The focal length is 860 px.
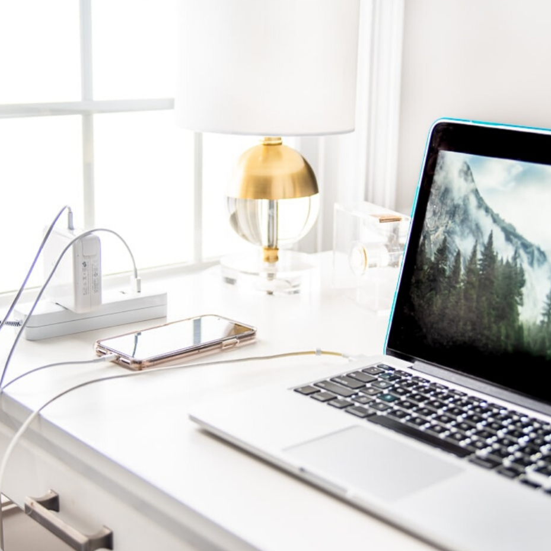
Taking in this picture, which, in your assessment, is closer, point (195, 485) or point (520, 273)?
point (195, 485)

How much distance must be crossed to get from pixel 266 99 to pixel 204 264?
2.28ft

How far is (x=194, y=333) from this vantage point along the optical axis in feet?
3.44

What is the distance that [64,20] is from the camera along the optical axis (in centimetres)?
152

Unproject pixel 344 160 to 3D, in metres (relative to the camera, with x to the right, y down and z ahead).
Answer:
(0.14, -0.24, 1.76)

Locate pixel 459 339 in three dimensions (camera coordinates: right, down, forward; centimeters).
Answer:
(19, 7, 88)

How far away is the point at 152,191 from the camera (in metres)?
2.14

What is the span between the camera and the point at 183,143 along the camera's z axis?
96.2 inches

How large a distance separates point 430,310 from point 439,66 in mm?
875

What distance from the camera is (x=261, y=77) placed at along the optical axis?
118 centimetres

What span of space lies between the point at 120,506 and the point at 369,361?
1.01 ft

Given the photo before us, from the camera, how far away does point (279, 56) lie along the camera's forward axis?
118 cm

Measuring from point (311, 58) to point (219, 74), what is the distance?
130 mm

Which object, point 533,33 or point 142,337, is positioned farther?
point 533,33

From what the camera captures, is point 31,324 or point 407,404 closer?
point 407,404

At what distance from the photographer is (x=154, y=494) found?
27.8 inches

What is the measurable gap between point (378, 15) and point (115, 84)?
0.53 m

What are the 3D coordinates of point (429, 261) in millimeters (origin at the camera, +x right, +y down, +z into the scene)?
(168, -15, 928)

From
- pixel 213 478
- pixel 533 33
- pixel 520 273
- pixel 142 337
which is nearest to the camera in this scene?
pixel 213 478

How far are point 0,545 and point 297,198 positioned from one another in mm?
695

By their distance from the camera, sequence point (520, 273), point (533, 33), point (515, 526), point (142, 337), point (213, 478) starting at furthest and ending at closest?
point (533, 33)
point (142, 337)
point (520, 273)
point (213, 478)
point (515, 526)

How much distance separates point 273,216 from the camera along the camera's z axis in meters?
1.33

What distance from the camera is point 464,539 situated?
1.94 feet
